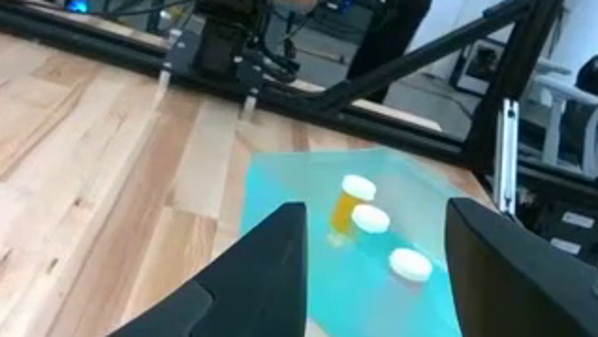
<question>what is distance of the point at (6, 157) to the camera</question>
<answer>0.478 m.</answer>
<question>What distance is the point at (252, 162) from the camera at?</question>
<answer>0.456 m.</answer>
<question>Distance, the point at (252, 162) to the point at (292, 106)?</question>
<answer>0.333 m.</answer>
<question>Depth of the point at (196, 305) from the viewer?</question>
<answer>0.069 m.</answer>
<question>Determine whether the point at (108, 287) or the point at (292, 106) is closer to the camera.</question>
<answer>The point at (108, 287).</answer>
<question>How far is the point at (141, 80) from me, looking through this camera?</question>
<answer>0.724 m.</answer>
